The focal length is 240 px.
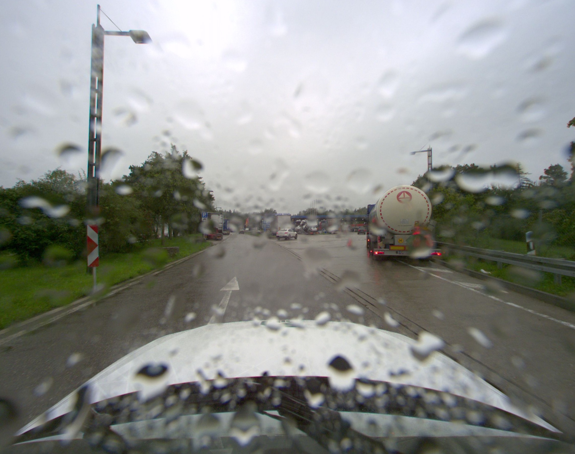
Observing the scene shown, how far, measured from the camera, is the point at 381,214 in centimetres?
1045

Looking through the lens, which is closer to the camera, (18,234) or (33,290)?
(33,290)

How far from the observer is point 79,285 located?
5666 millimetres

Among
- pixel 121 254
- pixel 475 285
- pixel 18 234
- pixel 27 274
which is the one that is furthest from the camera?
pixel 18 234

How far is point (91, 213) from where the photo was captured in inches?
465

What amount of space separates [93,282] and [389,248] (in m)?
10.2

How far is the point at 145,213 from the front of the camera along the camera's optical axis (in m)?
15.9

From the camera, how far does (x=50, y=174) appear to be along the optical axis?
11.5 meters

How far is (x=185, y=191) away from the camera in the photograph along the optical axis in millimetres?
19423

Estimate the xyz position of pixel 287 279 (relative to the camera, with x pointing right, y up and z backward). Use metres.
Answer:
(-0.02, -1.56, -7.38)

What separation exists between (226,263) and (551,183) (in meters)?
10.6

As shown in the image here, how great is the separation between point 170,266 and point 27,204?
6103 mm

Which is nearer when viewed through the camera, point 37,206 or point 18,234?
point 18,234

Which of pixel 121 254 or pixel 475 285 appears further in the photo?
pixel 475 285

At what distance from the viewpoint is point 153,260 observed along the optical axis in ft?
37.4

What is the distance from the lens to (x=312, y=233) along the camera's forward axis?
58.3m

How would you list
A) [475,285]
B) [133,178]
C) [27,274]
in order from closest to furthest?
1. [475,285]
2. [27,274]
3. [133,178]

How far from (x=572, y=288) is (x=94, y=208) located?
16.9 metres

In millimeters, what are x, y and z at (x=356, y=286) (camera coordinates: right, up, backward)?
(1806, -1533, -6503)

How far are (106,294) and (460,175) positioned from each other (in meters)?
45.1

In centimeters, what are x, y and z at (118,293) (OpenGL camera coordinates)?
(-409, -159, -576)

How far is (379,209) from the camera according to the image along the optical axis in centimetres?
1039

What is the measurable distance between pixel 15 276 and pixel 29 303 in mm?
4250
